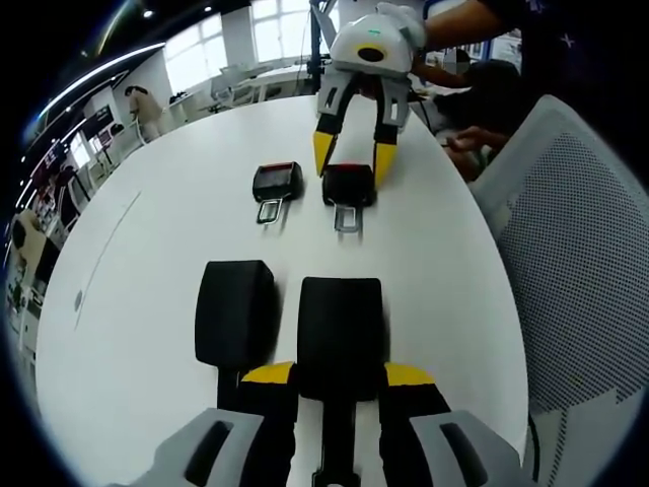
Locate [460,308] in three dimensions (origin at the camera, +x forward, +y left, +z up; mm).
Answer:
(148, -102, -41)

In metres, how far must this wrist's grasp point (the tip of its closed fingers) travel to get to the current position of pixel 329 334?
0.017

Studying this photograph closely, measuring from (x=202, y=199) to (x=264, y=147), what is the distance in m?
0.134

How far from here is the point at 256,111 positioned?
1.482 feet

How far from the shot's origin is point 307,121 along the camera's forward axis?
0.358m

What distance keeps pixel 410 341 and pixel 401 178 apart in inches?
7.38

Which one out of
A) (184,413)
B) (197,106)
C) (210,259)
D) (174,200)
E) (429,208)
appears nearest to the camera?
(184,413)

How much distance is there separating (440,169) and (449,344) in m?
0.228

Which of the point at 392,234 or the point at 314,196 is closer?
the point at 392,234

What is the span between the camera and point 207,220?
21.3 cm

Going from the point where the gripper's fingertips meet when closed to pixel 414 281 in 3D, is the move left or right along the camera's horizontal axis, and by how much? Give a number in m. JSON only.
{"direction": "right", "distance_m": 0.061}

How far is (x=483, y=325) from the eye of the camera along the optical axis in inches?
5.45

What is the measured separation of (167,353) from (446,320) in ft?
0.772

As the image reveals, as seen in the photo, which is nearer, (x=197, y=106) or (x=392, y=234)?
(x=392, y=234)

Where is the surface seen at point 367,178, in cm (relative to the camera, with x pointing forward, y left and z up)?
(20.3, -3.3, 8.0)

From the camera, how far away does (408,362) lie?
130 millimetres

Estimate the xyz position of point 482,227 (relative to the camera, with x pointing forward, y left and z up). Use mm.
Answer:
(193, -162, 33)

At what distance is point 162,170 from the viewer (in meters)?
0.315

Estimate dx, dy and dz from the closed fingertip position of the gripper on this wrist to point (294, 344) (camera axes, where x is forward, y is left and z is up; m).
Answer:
(0.025, 0.031, -0.002)

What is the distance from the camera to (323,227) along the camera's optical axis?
0.647 feet

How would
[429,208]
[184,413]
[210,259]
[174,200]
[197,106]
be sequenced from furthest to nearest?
[197,106] → [174,200] → [429,208] → [210,259] → [184,413]

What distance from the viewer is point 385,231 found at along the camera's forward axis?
0.192 meters

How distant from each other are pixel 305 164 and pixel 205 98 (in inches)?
148.11

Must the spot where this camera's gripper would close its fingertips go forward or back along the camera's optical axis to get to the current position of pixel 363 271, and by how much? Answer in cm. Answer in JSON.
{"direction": "forward", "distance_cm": 5.5}

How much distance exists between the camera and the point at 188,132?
1.475 ft

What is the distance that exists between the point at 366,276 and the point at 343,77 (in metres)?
0.214

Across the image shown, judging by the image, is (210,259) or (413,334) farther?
(210,259)
